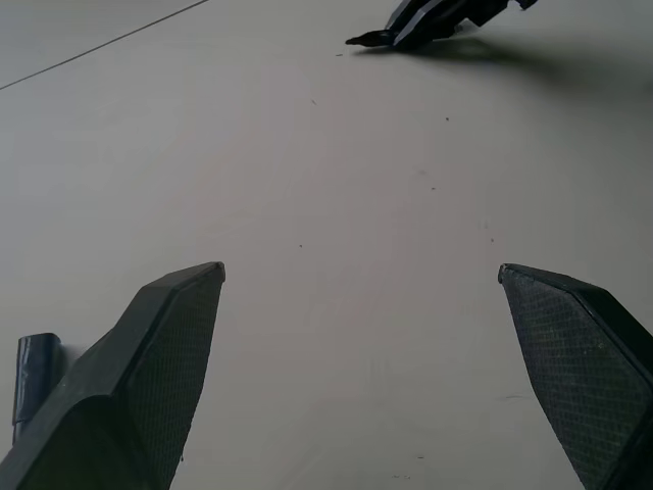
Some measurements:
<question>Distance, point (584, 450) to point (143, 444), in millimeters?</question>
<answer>75</answer>
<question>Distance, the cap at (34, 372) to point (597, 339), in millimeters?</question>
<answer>155</answer>
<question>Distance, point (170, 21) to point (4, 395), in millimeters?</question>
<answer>242</answer>
